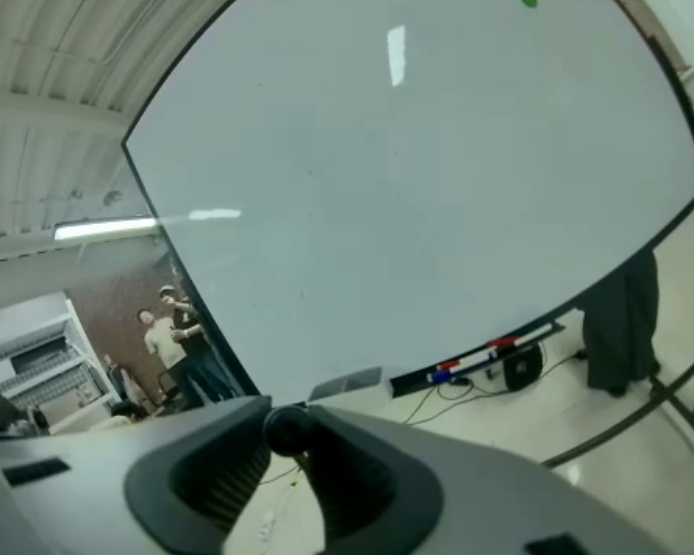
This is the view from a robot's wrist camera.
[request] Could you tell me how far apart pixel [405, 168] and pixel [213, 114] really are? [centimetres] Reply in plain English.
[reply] Measured point to point, pixel [405, 168] and pixel [213, 114] are 40.2 cm apart.
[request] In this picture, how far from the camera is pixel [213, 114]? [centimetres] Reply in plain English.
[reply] The distance from the camera to pixel [213, 114] is 38.4 cm.
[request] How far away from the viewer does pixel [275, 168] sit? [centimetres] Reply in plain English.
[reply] Pixel [275, 168] appears at a camera distance of 39.3 cm.
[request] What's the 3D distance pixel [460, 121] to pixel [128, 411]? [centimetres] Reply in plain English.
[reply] Measured in 3D, the distance from pixel [460, 121] to pixel [128, 411] is 202.7 cm.
